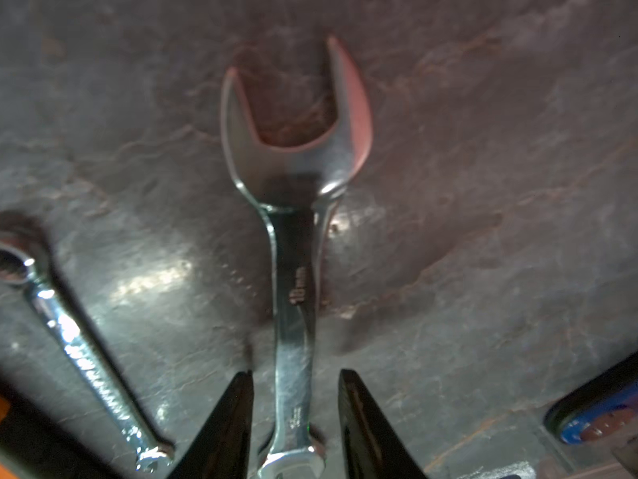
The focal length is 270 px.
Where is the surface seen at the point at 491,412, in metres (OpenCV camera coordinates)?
(0.091, 0.086, 0.154)

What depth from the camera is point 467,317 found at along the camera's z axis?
11.3 cm

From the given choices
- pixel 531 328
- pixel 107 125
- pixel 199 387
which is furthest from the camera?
pixel 531 328

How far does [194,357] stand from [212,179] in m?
0.06

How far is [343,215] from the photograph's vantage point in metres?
0.08

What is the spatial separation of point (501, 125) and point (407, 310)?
0.06 m

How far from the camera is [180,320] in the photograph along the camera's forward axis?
0.275ft

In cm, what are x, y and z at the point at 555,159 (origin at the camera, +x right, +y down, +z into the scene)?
(7.0, -2.2, 8.8)

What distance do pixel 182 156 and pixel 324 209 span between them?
3.9 centimetres

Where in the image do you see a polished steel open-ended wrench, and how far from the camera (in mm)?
(293, 290), 84 mm

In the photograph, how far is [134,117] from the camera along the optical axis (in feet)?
0.19

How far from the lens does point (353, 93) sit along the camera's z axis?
0.211 ft

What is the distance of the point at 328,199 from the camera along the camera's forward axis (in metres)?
0.07

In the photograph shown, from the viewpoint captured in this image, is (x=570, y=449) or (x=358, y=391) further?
(x=570, y=449)

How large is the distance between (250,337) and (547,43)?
11.4 centimetres

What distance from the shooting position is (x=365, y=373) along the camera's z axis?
11.6 centimetres

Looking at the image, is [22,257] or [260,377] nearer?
[22,257]

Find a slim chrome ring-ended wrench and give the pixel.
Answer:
(72, 344)

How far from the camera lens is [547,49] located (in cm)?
7.2
